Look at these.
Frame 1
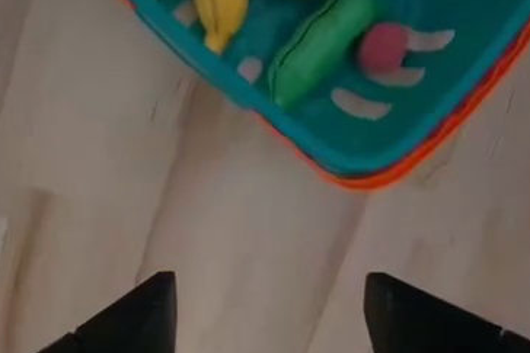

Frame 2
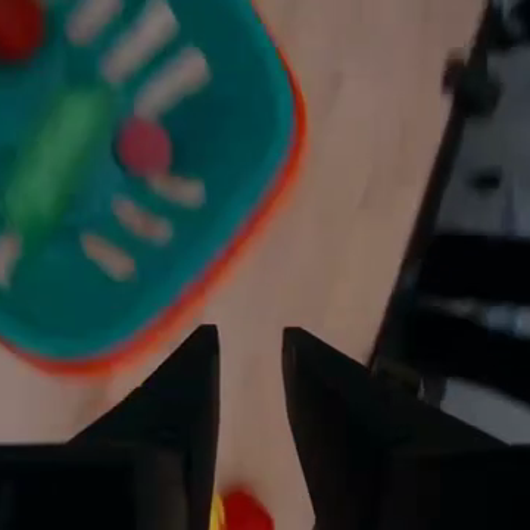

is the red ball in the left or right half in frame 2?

left

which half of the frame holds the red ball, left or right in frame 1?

right

